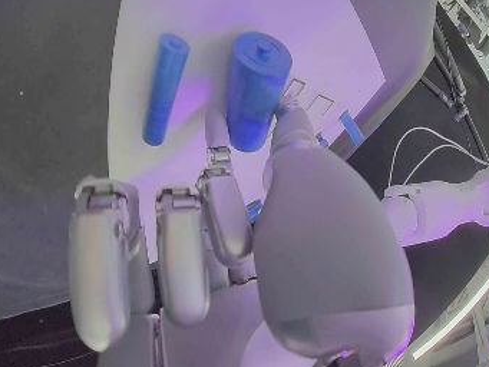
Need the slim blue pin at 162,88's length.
Best guess, 4.9 cm.
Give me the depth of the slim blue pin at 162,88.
7.9 cm or so.
